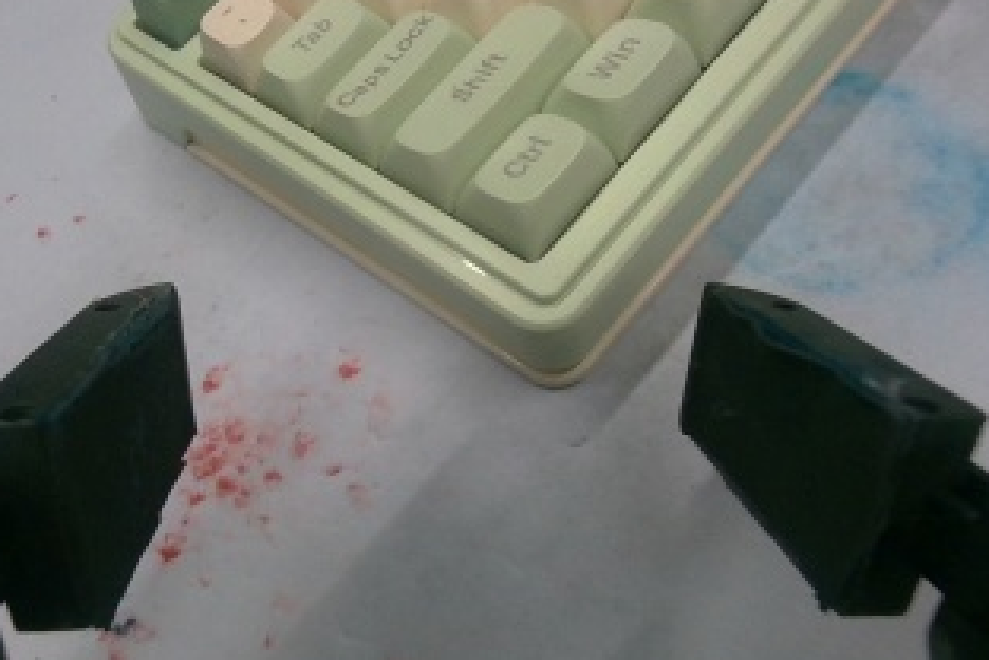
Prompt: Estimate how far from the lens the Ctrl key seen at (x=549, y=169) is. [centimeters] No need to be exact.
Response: 11 cm

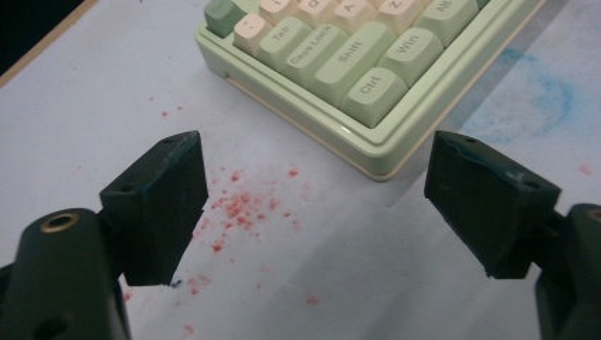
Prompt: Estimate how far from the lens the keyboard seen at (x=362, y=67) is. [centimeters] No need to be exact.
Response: 13 cm

